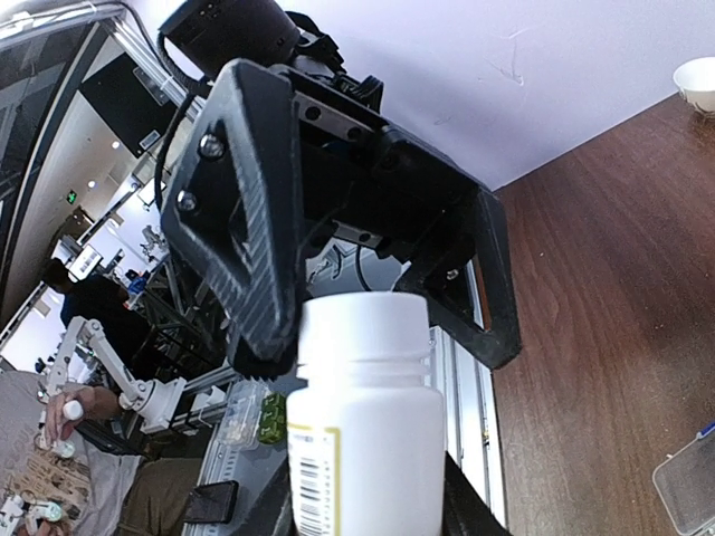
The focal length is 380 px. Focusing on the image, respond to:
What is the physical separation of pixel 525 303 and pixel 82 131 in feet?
14.712

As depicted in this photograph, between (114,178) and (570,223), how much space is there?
4.437 metres

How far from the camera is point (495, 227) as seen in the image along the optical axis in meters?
0.155

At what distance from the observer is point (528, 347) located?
0.395 meters

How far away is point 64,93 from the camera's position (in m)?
2.613

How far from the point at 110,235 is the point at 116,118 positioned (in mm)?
3363

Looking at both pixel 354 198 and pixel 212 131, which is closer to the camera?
pixel 212 131

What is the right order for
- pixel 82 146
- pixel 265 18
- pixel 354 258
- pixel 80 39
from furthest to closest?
pixel 82 146 > pixel 80 39 > pixel 354 258 > pixel 265 18

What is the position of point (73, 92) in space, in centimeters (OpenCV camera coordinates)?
(-291.3, -174.2, 276.0)

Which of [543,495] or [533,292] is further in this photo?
[533,292]

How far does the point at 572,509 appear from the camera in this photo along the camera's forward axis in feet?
0.801

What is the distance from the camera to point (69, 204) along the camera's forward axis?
3.305 m

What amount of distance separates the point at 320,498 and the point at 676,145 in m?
0.621

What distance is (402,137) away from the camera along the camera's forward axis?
141 mm

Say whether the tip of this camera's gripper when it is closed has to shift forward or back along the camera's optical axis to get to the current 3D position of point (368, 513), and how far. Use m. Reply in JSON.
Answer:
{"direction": "back", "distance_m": 0.037}

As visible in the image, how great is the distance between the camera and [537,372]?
1.199 feet

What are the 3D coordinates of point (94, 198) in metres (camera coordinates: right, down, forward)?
(-2.994, -0.749, 3.457)

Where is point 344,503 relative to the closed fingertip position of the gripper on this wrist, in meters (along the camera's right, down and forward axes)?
(-0.005, -0.014, -0.036)

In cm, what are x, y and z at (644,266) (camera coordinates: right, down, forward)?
(31.9, 0.1, 34.9)

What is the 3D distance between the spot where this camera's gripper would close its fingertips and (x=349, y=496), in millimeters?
39

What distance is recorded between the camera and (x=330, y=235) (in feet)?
0.530

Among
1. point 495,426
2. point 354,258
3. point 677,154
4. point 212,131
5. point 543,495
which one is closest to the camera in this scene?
point 212,131

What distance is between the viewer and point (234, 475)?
22.05 inches

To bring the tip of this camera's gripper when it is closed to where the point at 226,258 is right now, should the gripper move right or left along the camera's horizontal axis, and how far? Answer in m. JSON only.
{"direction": "left", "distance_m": 0.038}

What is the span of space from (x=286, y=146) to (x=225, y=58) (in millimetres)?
114

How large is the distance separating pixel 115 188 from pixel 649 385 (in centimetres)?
458.6

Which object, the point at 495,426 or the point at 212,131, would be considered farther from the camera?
the point at 495,426
